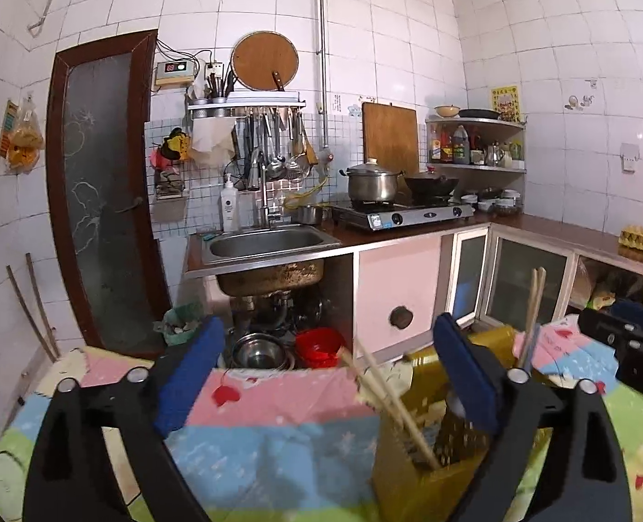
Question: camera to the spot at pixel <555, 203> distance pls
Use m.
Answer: The depth is 1.409 meters.

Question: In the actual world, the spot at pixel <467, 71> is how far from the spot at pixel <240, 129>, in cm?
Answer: My estimate is 192.4 centimeters.

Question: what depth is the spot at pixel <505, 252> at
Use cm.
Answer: It's about 135.3 centimeters away.

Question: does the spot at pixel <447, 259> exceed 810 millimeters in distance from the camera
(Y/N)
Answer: Y.

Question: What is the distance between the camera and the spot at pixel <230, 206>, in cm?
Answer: Approximately 131.8 centimeters.

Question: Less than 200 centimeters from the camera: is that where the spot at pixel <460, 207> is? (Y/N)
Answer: Y.

